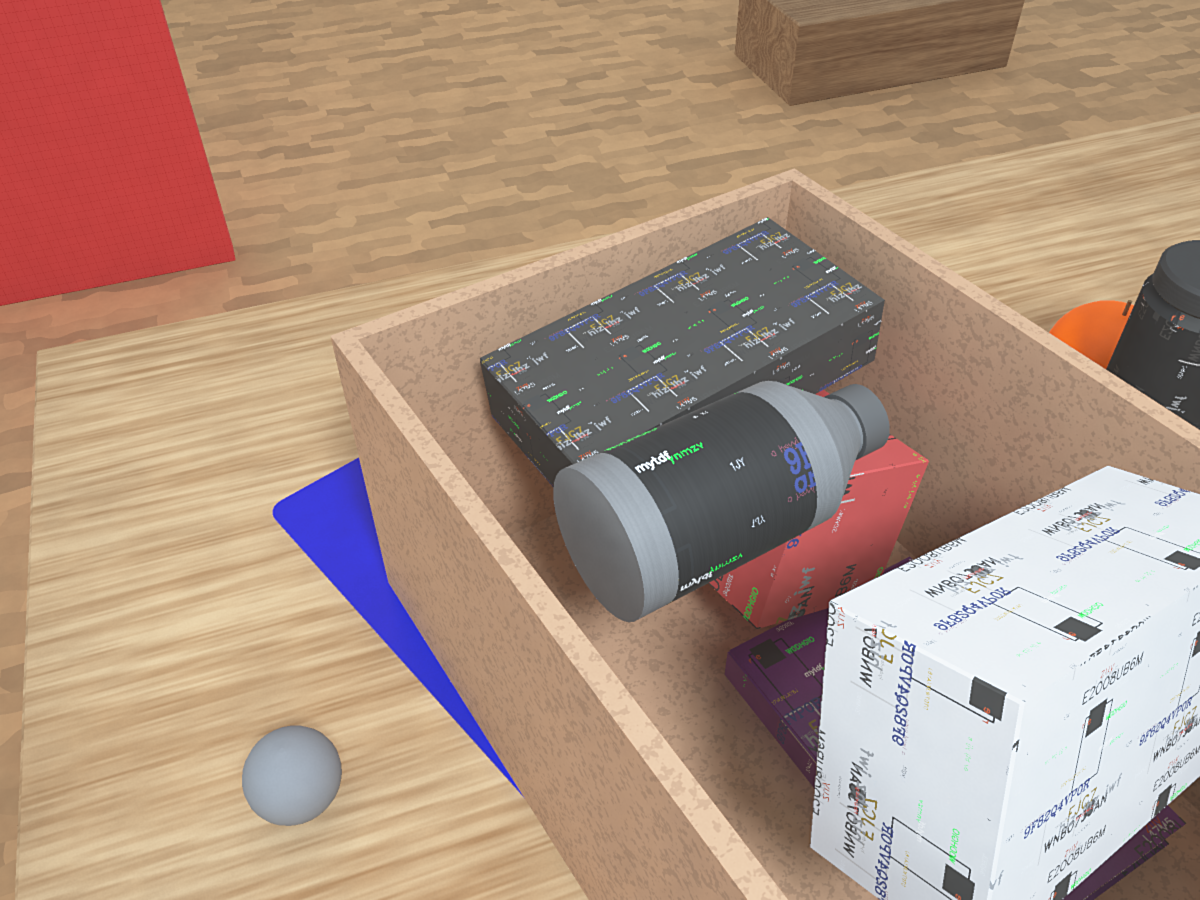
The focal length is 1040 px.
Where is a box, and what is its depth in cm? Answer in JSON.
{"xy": [682, 345], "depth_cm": 47.0}
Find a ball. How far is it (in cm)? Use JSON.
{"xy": [291, 775], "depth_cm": 44.4}
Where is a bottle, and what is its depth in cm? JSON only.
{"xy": [711, 490], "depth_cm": 37.4}
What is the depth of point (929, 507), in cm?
54.6
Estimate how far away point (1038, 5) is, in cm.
322.7
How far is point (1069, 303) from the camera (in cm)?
74.7
